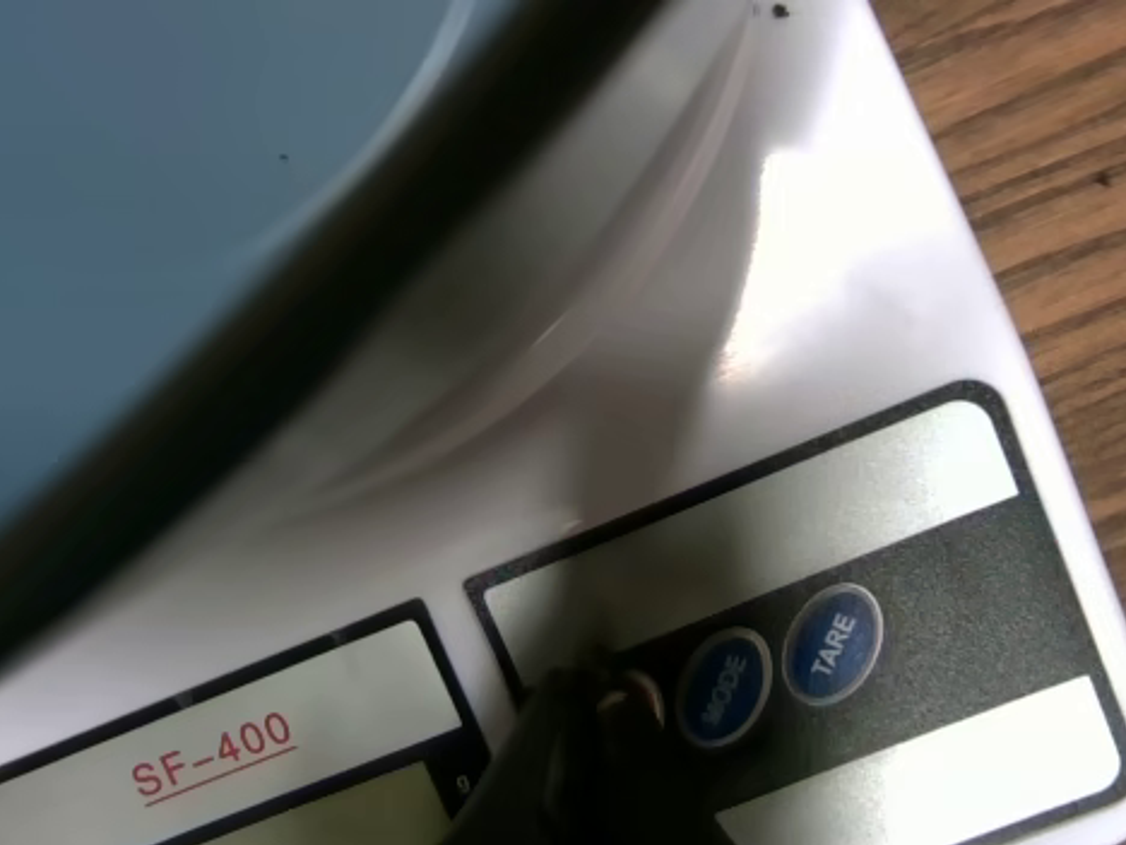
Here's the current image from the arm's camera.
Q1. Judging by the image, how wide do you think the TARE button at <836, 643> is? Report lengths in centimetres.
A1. approximately 1.1 centimetres

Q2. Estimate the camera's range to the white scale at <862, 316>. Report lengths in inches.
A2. approximately 3.7 inches

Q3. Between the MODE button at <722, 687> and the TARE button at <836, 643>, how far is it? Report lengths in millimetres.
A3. approximately 15 millimetres

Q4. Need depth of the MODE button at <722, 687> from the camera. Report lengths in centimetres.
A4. approximately 9.7 centimetres

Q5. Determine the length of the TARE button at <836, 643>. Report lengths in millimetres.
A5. approximately 15 millimetres

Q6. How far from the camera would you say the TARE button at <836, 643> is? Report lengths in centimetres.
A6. approximately 9.5 centimetres

